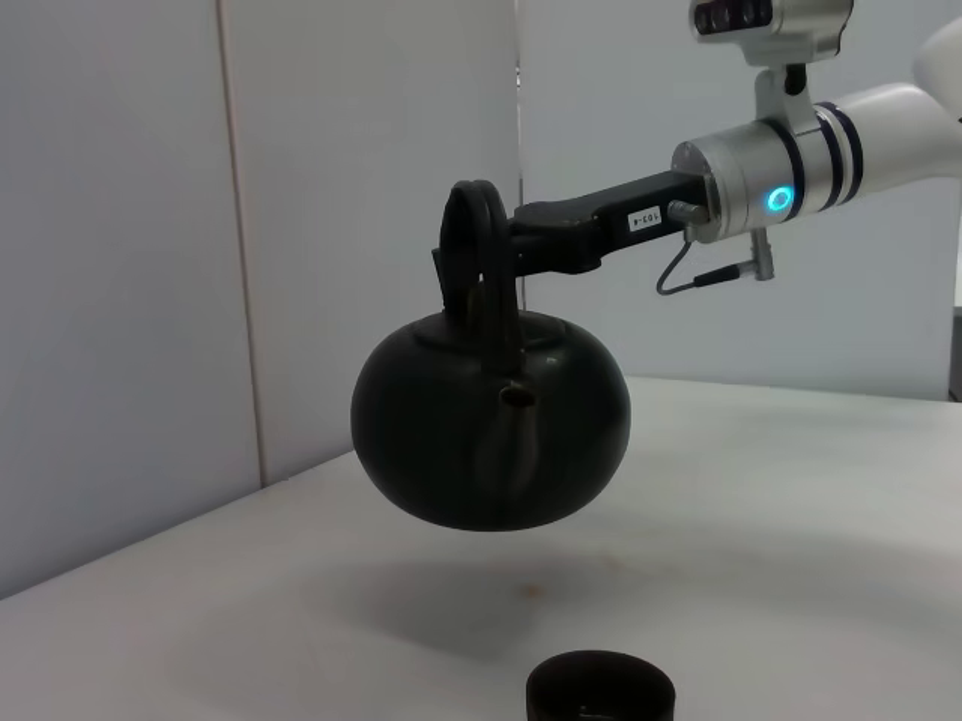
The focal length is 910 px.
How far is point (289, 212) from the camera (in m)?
0.649
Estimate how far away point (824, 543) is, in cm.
50.5
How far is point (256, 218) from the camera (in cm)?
62.2
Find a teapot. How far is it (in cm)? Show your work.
Location: (492, 406)
Opposite edges: (359, 457), (558, 319)
Apparent size = sqrt((558 - 359)**2 + (457 - 319)**2) = 242 px
Real size ~ 10.5 cm
Distance = focal length * real size / apparent size = 910 * 10.5 / 242 = 39.5 cm
